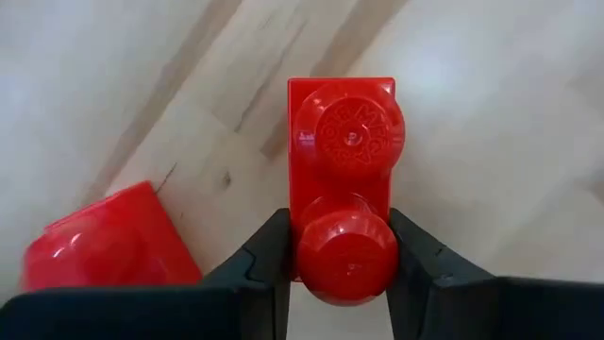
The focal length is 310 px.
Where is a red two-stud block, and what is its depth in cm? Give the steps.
Location: (346, 124)
Endpoints: (346, 78), (346, 304)
Apparent size = 304 - 78 = 226 px
Real size ≈ 5.8 cm
Distance = focal length * real size / apparent size = 310 * 5.8 / 226 = 8.0 cm
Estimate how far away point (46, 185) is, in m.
0.115
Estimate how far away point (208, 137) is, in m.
0.110
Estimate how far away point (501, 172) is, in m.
0.111
